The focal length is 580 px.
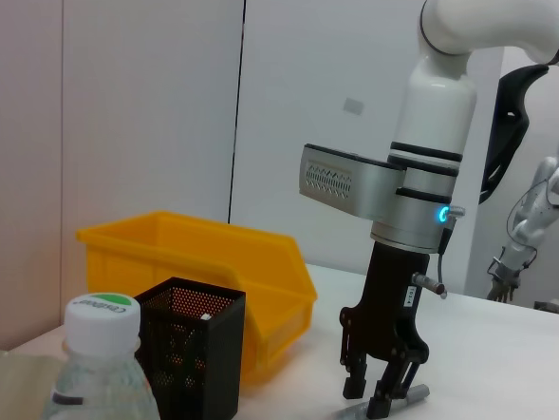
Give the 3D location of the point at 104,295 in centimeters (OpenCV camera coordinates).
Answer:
(-7.8, 3.9, 25.7)

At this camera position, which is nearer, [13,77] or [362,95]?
[13,77]

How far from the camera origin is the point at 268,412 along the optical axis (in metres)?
0.508

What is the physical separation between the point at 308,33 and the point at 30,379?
0.679 meters

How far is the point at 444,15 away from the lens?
16.09 inches

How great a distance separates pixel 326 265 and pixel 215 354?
55.8cm

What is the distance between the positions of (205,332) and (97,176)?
0.320 metres

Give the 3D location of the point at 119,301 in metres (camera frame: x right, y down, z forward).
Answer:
(-0.071, 0.040, 0.253)

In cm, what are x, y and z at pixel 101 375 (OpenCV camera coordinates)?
(-7.4, 6.9, 24.0)

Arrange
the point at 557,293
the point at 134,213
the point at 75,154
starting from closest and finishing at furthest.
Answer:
1. the point at 75,154
2. the point at 134,213
3. the point at 557,293

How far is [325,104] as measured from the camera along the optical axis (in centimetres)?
93.7

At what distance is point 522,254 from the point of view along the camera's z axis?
6.702 feet

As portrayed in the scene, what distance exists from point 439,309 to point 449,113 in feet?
1.446

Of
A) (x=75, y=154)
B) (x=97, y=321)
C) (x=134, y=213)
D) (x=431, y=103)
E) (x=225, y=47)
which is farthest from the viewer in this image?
(x=225, y=47)

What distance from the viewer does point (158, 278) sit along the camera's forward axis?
0.552 metres

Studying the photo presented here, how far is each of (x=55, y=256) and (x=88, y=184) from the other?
3.48 inches

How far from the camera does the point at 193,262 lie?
1.737 feet

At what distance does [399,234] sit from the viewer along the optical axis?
439 mm

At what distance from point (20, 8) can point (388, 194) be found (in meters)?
0.373

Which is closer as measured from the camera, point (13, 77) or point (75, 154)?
point (13, 77)

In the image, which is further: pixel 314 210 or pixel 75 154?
pixel 314 210

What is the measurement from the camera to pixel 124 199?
0.718m

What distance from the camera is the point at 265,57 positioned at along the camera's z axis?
0.952m
